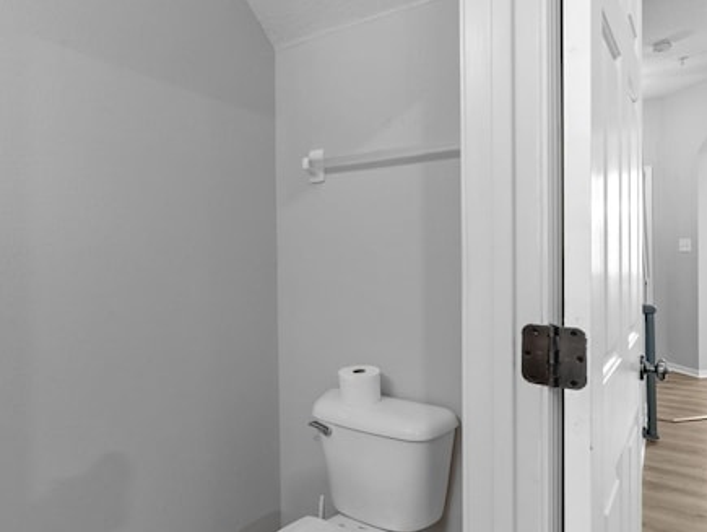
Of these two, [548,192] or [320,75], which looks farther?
[320,75]

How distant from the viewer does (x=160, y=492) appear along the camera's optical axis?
5.00ft

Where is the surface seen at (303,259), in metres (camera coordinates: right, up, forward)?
(-0.19, 0.02, 1.90)

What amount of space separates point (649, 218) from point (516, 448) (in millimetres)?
4487

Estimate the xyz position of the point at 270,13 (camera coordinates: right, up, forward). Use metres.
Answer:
(-0.29, 0.88, 1.81)

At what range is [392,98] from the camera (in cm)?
170

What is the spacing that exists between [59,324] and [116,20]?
2.73ft

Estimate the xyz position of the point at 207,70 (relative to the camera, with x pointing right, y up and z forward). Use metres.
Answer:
(-0.47, 0.63, 1.66)

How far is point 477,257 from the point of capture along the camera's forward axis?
0.80 m

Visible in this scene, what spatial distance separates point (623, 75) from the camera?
1070 mm

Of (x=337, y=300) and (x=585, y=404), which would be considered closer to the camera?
(x=585, y=404)

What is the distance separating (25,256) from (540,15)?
119 cm

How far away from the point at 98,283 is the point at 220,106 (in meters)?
0.72

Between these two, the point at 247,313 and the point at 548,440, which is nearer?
the point at 548,440

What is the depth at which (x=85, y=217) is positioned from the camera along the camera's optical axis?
4.36 feet

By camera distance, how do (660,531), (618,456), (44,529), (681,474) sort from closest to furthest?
(618,456)
(44,529)
(660,531)
(681,474)

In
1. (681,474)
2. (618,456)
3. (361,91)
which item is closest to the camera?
(618,456)

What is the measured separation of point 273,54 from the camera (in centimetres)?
192

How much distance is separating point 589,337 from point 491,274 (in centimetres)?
15

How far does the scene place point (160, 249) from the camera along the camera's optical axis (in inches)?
59.8

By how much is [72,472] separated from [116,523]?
214mm

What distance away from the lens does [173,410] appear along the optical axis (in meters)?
1.56

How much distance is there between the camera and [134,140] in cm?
144
